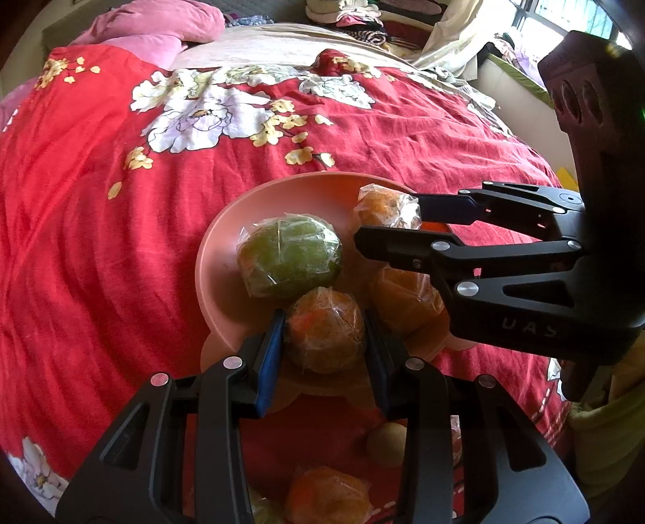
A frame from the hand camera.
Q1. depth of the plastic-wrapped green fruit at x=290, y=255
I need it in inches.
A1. 4.5 inches.

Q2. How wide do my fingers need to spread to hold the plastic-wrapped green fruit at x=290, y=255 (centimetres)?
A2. 5.2 centimetres.

